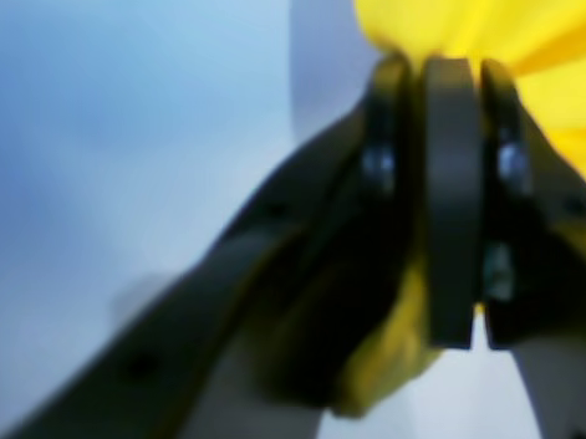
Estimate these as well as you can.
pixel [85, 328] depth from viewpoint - 9 inches
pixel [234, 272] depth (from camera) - 3 inches
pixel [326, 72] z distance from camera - 8 inches
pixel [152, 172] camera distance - 8 inches
